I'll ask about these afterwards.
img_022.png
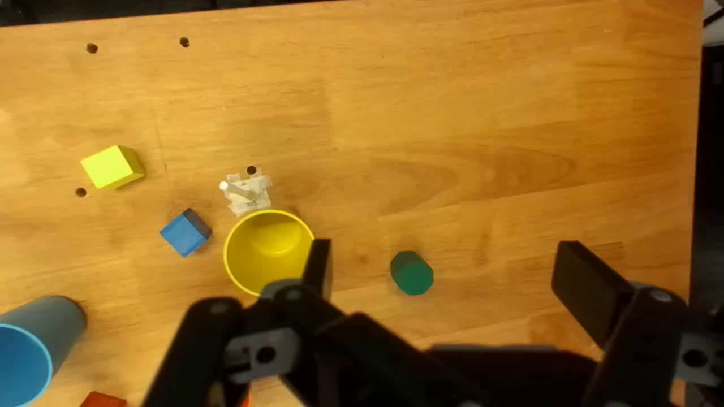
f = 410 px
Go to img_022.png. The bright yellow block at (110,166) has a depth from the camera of fifteen inches.
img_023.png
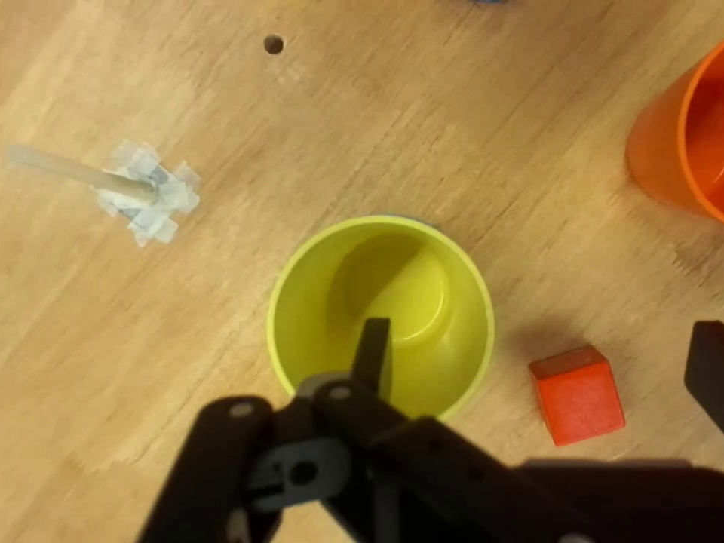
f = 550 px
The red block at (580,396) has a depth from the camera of eleven inches.
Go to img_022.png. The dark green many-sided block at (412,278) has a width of two inches.
